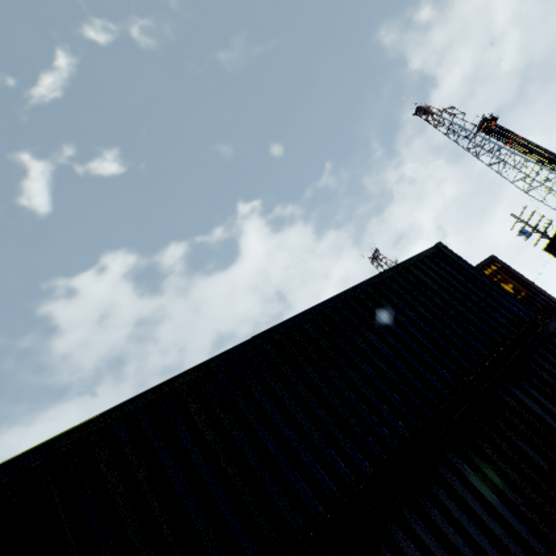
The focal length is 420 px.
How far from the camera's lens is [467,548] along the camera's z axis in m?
5.67

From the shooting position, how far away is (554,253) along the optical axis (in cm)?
2204

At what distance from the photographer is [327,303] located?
8236mm

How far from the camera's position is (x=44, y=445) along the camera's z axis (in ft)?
18.9

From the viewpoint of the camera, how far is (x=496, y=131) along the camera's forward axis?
1983 inches

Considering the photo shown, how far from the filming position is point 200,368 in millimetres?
6830

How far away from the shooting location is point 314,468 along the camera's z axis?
605cm

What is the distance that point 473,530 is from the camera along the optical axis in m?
5.84
